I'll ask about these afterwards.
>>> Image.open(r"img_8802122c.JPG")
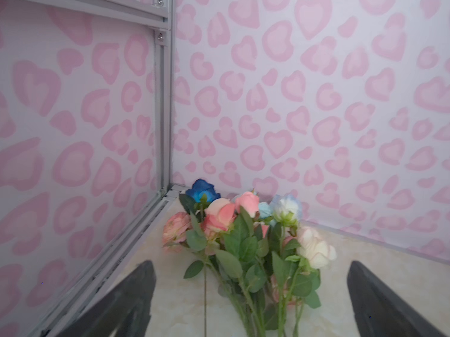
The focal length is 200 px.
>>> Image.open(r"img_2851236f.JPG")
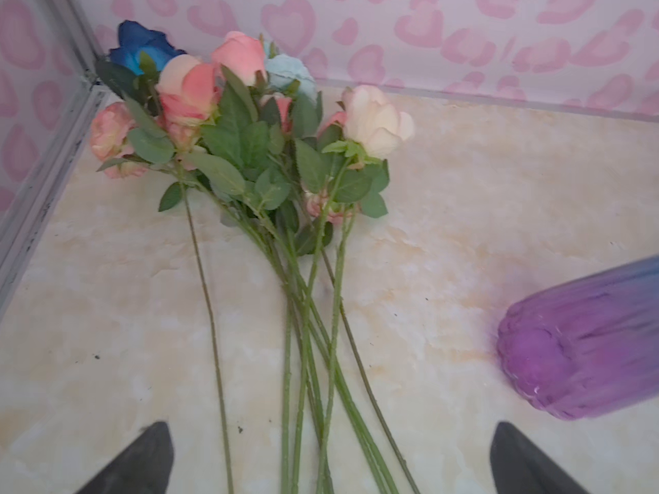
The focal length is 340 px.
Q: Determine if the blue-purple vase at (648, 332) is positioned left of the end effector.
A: no
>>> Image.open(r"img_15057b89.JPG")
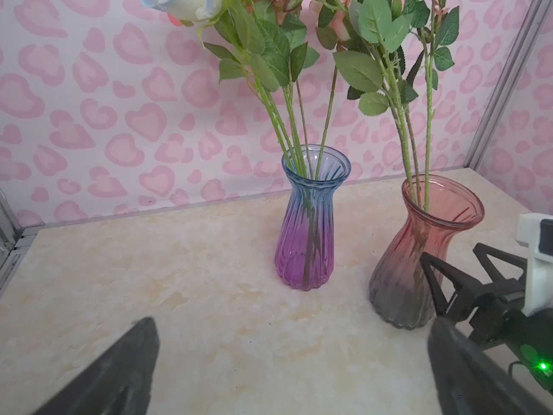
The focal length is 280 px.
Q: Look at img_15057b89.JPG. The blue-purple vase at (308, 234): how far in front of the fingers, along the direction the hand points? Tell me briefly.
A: Roughly 29.1 cm.
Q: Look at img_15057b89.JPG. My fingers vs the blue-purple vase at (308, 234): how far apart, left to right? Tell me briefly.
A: Approximately 3.1 cm right.
